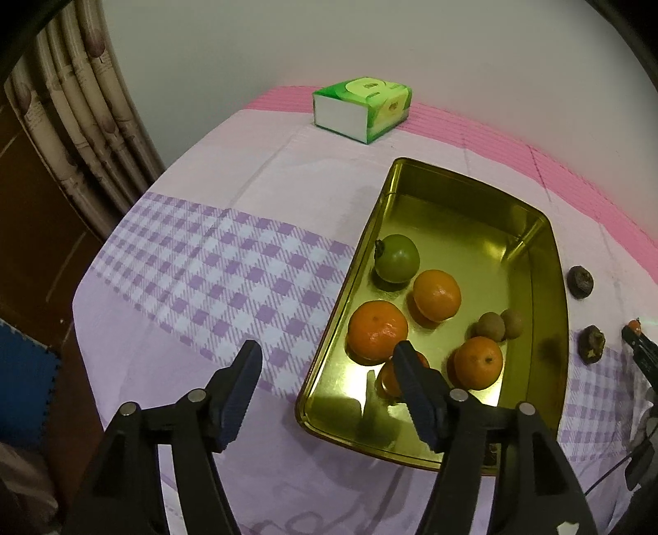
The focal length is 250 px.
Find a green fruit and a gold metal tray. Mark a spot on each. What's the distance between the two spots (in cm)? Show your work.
Green fruit: pixel (396, 253), depth ≈ 18.1 cm
Gold metal tray: pixel (471, 231), depth ≈ 23.0 cm
Difference across the image ≈ 10.5 cm
Depth difference = 23.0 − 18.1 = 4.9 cm
Distance = √(difference across the image² + depth difference²) = √(10.5² + 4.9²) = 11.6 cm
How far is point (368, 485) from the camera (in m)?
0.130
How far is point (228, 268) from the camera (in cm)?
21.6
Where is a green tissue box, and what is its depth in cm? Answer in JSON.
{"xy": [362, 108], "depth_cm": 26.9}
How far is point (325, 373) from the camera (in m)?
0.171
